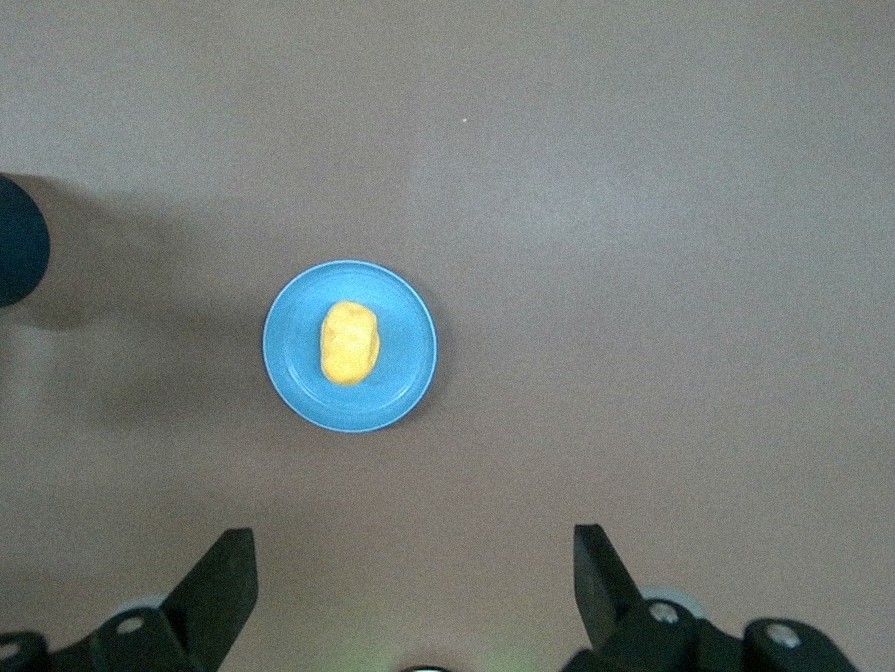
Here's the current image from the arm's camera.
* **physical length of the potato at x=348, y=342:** 92 mm
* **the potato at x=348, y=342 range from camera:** 589 mm
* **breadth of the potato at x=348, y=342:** 64 mm
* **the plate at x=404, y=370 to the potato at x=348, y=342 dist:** 82 mm
